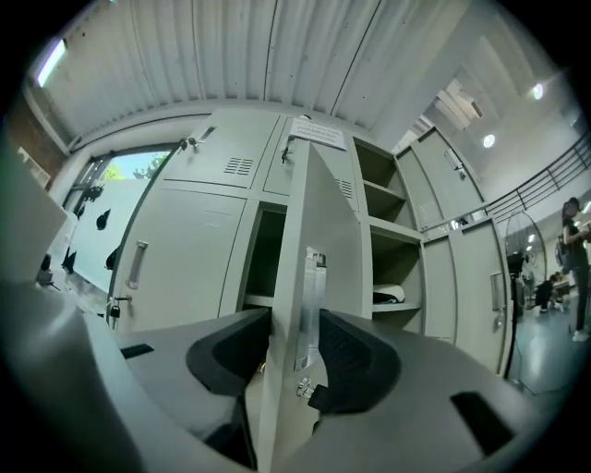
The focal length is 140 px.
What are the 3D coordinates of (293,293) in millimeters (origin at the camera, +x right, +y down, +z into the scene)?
(-1, 39, 100)

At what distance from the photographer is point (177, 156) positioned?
0.317 meters

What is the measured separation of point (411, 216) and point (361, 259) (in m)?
0.391

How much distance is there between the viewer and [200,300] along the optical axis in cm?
22.1

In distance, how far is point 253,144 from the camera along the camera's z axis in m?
0.376

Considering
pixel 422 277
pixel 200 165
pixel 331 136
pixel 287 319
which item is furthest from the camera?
pixel 331 136

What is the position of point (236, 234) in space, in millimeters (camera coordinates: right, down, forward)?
(-121, -13, 277)

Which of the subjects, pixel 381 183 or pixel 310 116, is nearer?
pixel 381 183

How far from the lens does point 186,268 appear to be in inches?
9.20

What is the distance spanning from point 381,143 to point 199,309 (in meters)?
1.874

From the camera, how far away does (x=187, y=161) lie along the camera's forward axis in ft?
1.037

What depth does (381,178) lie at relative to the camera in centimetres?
67.8

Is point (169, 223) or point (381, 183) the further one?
point (381, 183)

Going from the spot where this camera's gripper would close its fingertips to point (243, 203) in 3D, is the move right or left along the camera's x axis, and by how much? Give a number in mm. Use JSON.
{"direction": "left", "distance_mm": 111}

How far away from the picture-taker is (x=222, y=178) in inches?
12.41

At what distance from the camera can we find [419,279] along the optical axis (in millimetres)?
403

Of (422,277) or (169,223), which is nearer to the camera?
(169,223)

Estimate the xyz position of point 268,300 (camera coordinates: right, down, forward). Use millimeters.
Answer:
(-61, 137, 299)

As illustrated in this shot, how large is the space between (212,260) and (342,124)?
5.706 ft

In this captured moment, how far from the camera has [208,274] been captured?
0.787ft

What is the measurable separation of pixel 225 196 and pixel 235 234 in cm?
10.2

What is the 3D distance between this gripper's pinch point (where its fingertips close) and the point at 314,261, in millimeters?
42

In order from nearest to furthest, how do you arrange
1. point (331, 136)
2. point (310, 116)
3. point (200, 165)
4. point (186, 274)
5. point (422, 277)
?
point (186, 274), point (200, 165), point (422, 277), point (331, 136), point (310, 116)

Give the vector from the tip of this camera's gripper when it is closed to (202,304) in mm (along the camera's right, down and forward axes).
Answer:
(-165, 67, 113)

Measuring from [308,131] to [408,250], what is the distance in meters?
0.612

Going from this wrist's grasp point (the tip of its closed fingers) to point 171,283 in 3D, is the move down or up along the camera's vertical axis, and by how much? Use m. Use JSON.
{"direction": "down", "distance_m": 0.032}

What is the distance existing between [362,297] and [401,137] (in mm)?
1698
